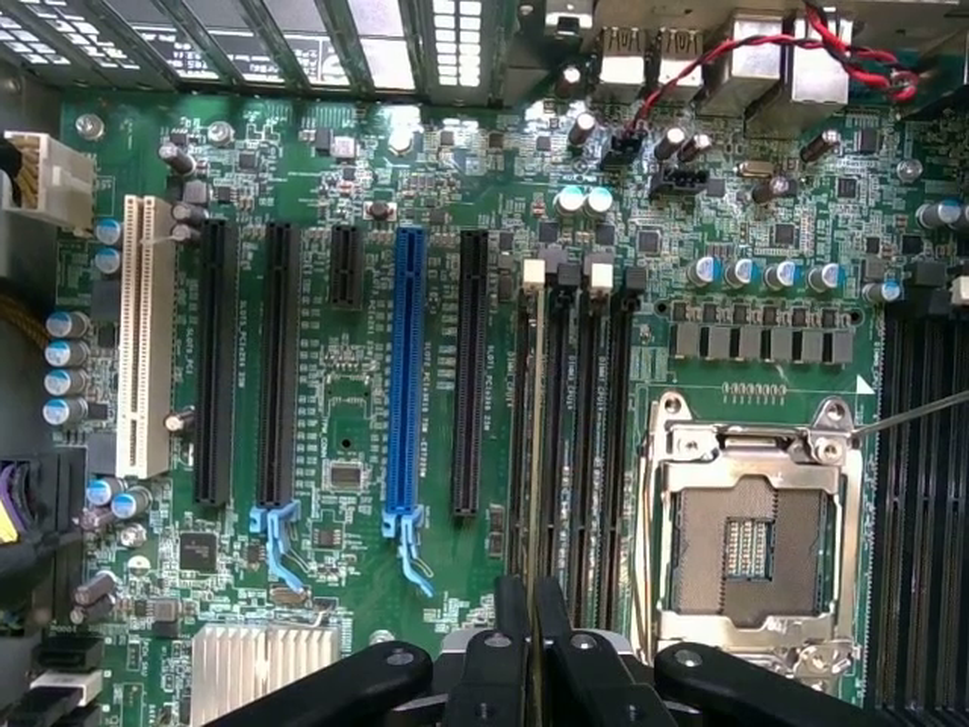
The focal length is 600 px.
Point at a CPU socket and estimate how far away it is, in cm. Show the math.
Pixel: (751, 506)
Edge pixels: (638, 539), (859, 546)
Apparent size = √((859 − 638)² + (546 − 539)²) = 221 px
Actual size ≈ 7.7 cm
Depth = focal length × actual size / apparent size = 600 × 7.7 / 221 = 20.9 cm
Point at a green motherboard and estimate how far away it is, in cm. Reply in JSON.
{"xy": [314, 167], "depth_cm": 19.6}
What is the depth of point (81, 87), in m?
0.192
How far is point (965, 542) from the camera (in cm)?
20.2
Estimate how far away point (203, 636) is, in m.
0.190
